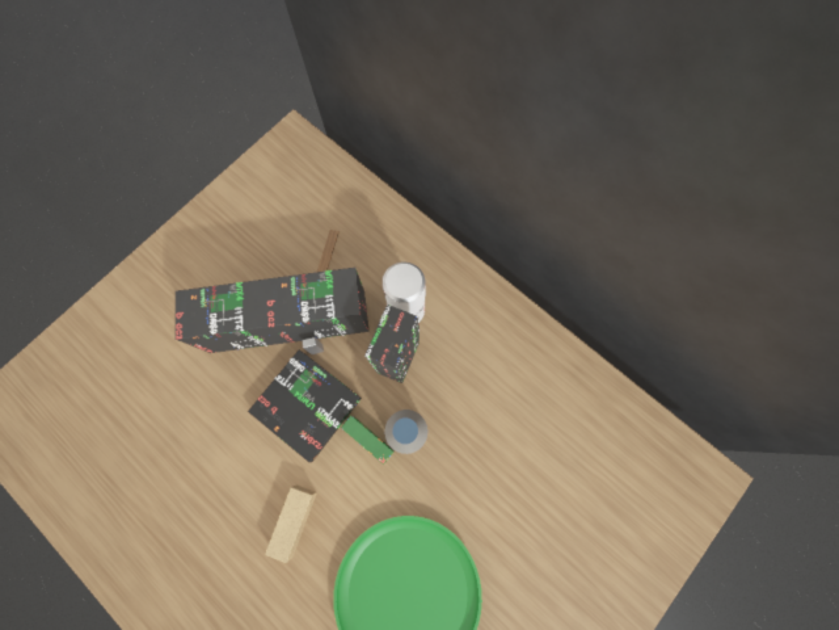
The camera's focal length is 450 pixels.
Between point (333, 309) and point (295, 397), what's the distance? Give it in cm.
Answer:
14.6
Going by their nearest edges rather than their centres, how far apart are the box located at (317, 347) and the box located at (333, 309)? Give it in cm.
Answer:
1.0
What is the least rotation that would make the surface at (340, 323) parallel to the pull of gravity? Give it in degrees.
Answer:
1
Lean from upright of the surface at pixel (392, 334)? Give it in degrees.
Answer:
90
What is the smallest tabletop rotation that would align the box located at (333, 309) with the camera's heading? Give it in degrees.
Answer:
83
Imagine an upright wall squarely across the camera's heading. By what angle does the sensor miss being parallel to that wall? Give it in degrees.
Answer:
75
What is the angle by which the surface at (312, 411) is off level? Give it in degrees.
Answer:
0
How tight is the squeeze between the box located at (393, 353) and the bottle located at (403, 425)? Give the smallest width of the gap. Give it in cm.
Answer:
4.1
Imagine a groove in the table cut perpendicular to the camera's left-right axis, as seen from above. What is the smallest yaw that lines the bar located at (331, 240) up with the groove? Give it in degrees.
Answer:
14
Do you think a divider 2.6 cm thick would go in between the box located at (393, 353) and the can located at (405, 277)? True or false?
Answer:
False
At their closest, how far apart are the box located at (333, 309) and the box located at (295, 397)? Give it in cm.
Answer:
1.6
